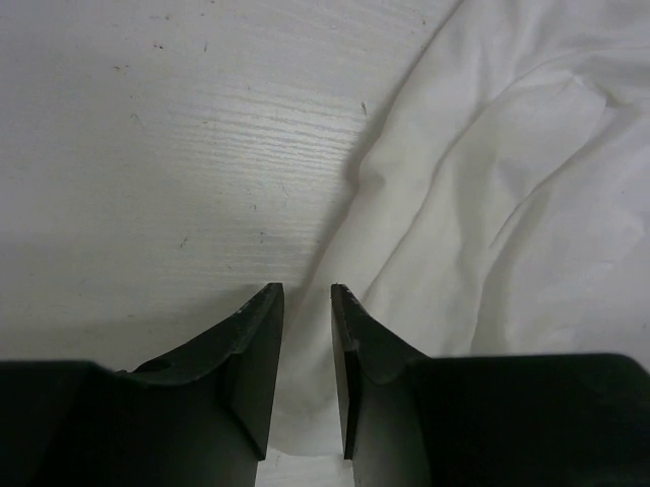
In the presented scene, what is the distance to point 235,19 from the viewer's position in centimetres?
14.4

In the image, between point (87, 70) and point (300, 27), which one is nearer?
point (87, 70)

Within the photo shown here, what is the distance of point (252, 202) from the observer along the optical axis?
0.15 m

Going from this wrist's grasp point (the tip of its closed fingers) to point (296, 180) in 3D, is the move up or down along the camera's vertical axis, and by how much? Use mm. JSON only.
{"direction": "up", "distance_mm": 44}

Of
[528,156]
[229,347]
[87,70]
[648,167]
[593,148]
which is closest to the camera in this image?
[229,347]

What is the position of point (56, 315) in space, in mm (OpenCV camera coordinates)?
(-87, 22, 130)

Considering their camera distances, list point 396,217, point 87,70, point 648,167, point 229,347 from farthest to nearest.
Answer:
point 648,167 → point 396,217 → point 87,70 → point 229,347

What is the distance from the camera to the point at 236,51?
0.14 m

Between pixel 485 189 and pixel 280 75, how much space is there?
0.12 meters

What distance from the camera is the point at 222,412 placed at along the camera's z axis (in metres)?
0.07

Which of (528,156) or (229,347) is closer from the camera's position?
(229,347)

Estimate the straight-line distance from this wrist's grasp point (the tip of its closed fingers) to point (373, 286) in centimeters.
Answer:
4.0

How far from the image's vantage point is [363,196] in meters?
0.17

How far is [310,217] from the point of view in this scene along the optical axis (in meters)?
0.16

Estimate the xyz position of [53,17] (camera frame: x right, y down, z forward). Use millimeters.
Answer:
(-82, -72, 122)

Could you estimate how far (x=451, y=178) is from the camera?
19.0 centimetres

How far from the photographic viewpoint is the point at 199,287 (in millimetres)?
148

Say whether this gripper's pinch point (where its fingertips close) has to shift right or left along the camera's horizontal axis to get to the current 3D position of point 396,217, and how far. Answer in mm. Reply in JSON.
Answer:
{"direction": "right", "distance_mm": 40}

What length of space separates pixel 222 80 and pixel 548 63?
17.5 cm

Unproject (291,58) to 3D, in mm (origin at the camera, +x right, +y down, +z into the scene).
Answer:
(-10, -74, 153)

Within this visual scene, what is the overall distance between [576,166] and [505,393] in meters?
0.24

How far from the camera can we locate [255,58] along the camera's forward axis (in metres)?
0.15

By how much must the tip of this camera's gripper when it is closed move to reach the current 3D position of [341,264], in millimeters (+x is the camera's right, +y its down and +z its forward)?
(15, -10, 19)

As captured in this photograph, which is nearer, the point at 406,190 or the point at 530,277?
the point at 406,190

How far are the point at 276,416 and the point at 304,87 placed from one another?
0.443 feet

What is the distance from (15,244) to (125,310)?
0.129 feet

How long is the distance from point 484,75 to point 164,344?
189 mm
